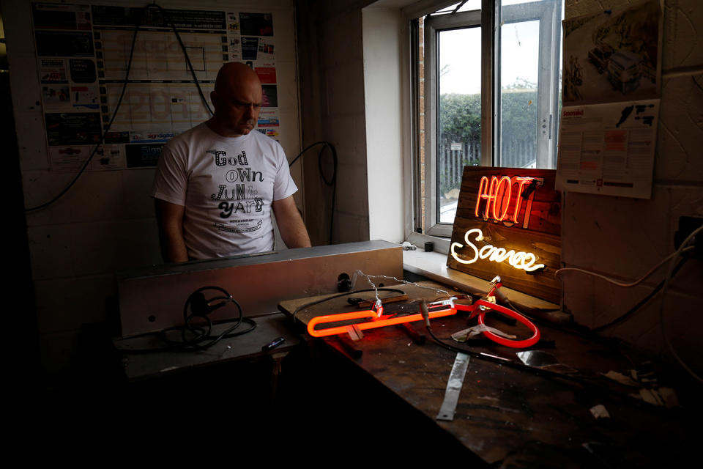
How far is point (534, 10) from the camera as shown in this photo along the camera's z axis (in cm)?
210

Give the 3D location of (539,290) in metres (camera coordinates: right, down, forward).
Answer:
(0.65, 0.20, 1.90)

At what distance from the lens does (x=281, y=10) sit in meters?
3.38

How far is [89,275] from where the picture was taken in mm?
3076

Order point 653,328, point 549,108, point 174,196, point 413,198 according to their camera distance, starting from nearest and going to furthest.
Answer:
point 653,328 < point 549,108 < point 174,196 < point 413,198

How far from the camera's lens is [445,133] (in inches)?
110

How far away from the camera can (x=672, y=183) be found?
1.35 metres

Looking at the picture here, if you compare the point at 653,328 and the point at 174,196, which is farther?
the point at 174,196

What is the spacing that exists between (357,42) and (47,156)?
69.5 inches

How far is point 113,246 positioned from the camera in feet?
10.2

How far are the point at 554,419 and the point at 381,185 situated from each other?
1989 millimetres

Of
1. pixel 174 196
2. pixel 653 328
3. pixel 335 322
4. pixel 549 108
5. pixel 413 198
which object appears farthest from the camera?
pixel 413 198

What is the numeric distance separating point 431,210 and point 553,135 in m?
0.94

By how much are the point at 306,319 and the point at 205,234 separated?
38.7 inches

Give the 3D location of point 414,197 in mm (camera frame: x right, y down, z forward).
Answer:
(353, -206, 3041)

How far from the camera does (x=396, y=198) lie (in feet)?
10.0

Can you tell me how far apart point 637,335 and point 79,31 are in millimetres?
2984

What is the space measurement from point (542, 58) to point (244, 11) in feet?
6.38

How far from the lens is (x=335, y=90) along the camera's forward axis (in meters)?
3.23

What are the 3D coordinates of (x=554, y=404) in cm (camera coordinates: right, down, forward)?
(45, 38, 120)

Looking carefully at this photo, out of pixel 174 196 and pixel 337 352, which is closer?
pixel 337 352

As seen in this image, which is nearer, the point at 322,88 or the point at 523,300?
the point at 523,300

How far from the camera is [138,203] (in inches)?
124
